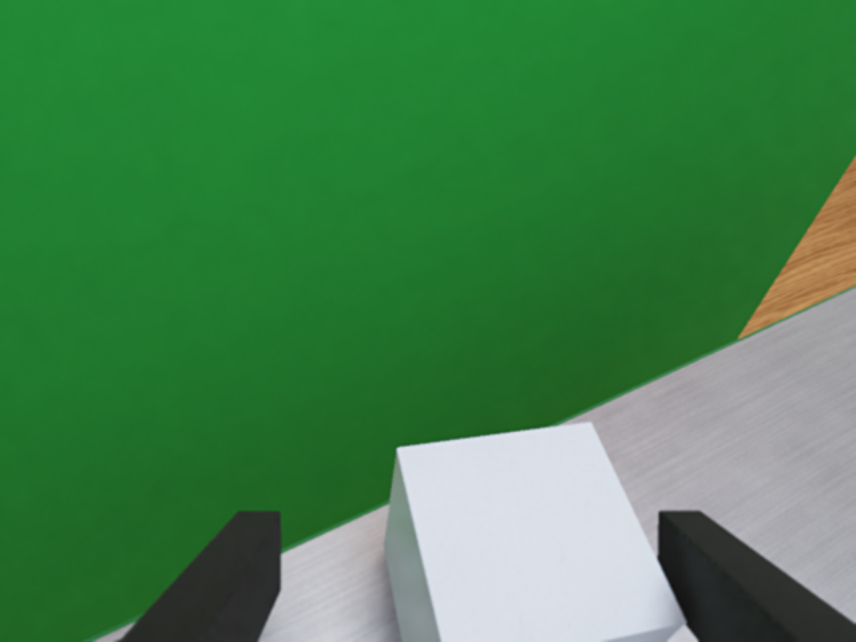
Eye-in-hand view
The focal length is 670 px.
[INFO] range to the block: 0.114 m.
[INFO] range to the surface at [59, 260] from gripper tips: 0.445 m.
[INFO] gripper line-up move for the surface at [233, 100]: 0.136 m left, 0.176 m up.
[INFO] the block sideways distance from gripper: 0.008 m right.
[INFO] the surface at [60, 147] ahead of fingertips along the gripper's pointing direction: 0.306 m.
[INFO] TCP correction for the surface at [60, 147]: 0.234 m left, 0.136 m up.
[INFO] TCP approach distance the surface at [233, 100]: 0.345 m.
